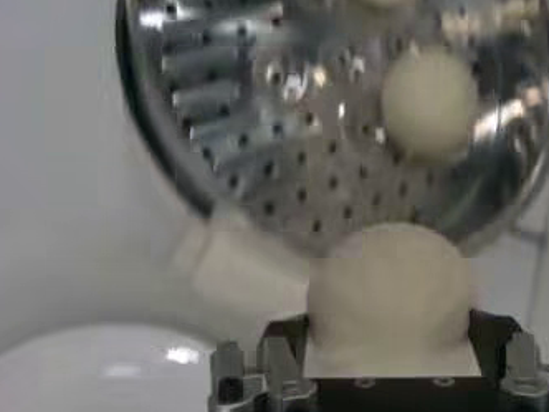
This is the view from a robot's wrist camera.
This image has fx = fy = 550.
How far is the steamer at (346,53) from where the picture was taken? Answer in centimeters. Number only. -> 38.5
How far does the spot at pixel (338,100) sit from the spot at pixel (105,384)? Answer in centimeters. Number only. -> 28.7
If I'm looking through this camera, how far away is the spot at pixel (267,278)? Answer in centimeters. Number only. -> 31.9
